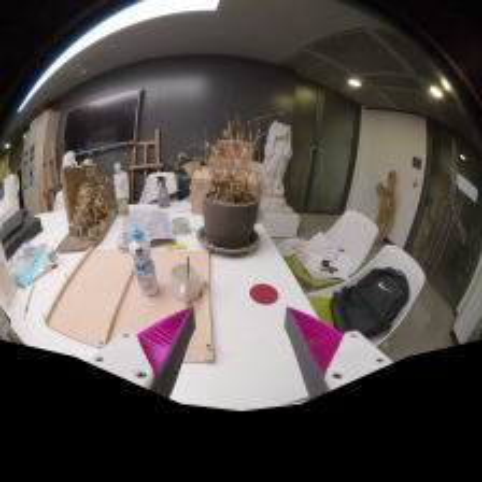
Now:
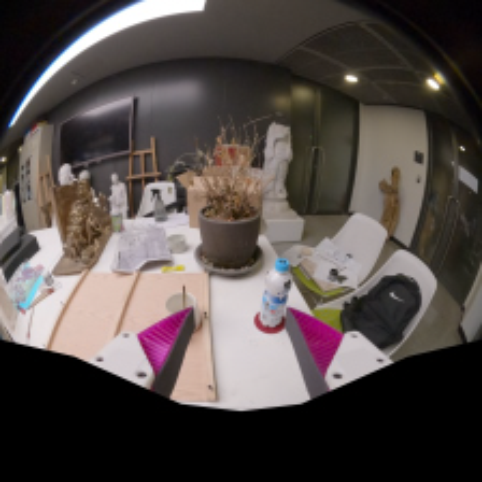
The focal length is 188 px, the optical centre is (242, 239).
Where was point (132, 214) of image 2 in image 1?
[133, 202]
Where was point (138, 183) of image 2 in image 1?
[140, 174]
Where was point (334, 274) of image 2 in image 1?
[325, 265]
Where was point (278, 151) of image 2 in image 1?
[278, 149]
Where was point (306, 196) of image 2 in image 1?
[303, 195]
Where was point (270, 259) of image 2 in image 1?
[265, 243]
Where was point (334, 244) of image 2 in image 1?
[327, 238]
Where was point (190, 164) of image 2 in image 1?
[193, 157]
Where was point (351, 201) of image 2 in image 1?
[347, 201]
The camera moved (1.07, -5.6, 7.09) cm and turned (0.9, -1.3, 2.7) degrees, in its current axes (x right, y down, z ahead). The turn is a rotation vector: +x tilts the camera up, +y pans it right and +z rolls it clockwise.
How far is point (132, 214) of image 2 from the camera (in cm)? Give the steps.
Same point in image 1: (133, 202)
Lens distortion: too large to triangulate
Estimated depth ≈ 249.9 cm
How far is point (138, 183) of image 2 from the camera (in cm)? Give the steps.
Same point in image 1: (140, 174)
Lens distortion: too large to triangulate
Estimated depth ≈ 235.3 cm
